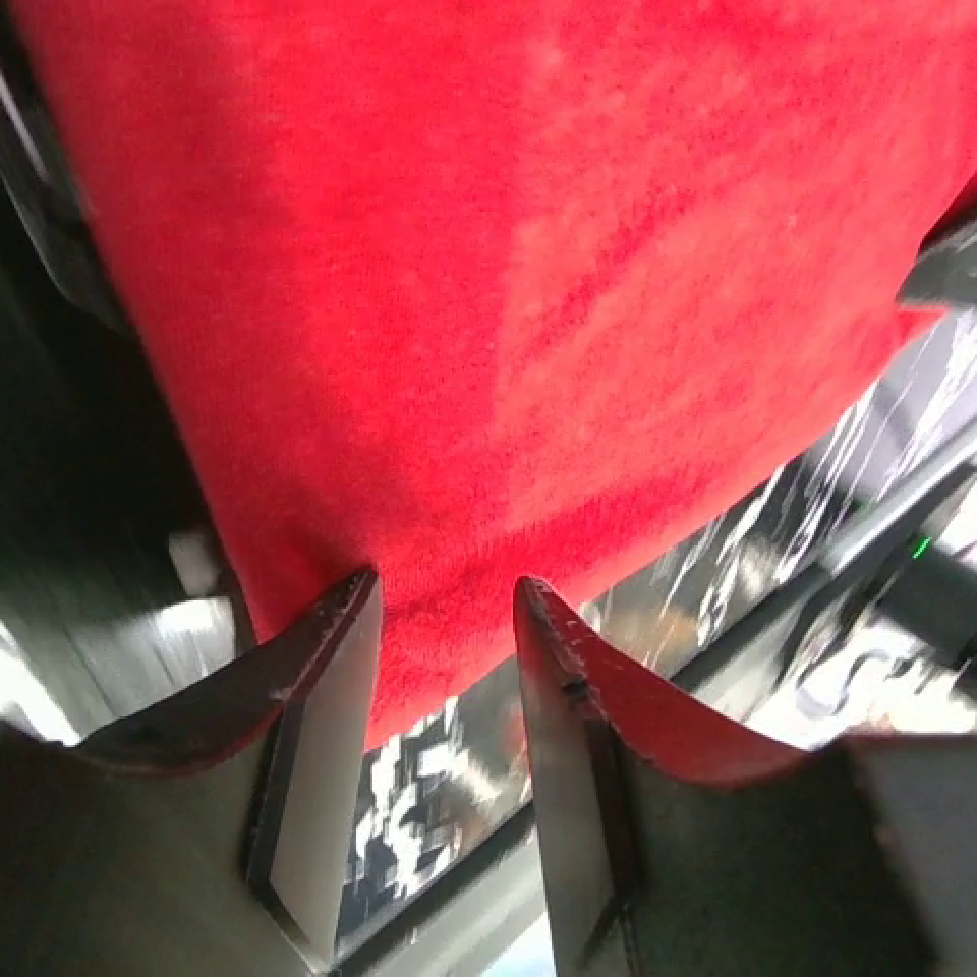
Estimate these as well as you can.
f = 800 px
remaining fingertip advance to the red cloth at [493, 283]? Measure in centimeters. Round it.
3
Tell me if the tool tip is pointed at the red cloth with no more than 3 cm of miss.
No.
